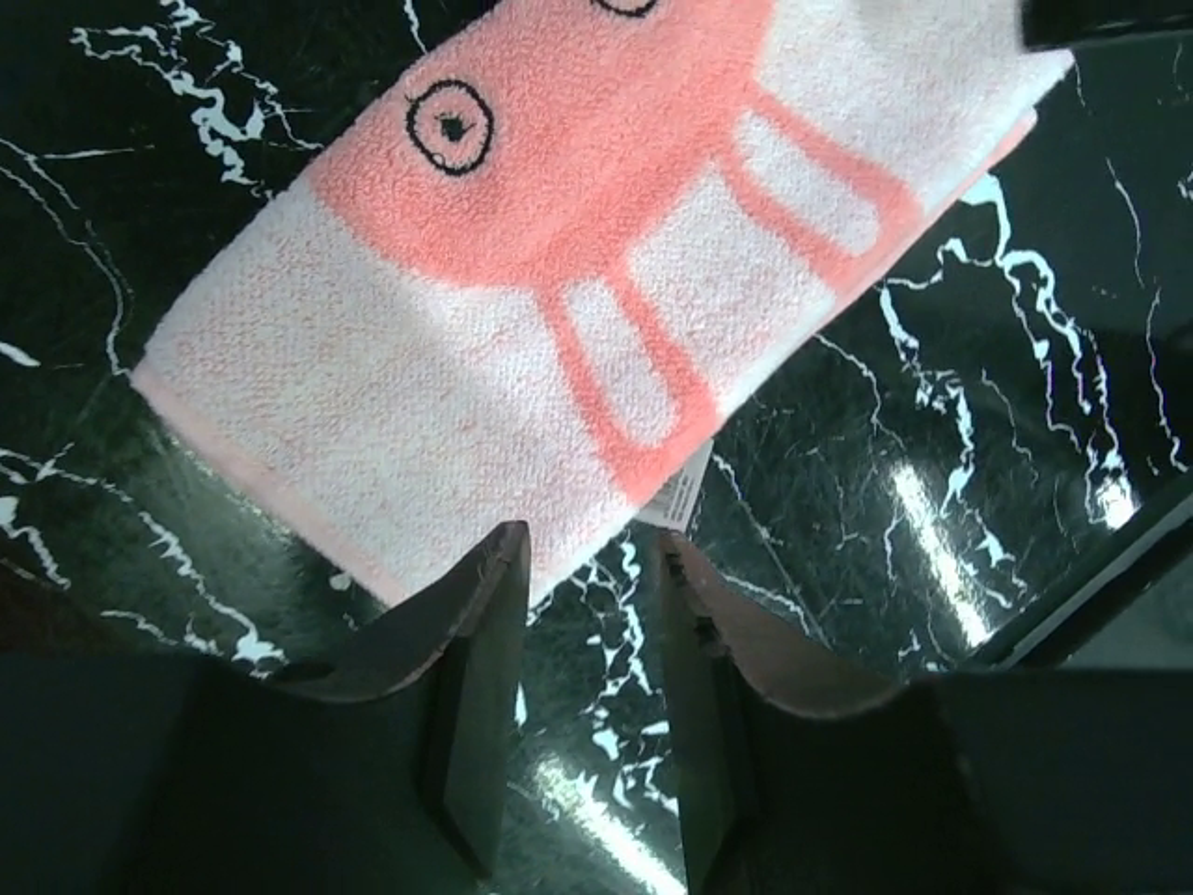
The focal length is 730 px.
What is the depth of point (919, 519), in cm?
27.3
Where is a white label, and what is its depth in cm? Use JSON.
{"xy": [668, 511], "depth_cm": 23.6}
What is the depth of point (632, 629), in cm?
24.5
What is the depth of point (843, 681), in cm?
7.4
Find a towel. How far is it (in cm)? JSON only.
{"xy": [556, 252], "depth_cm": 17.9}
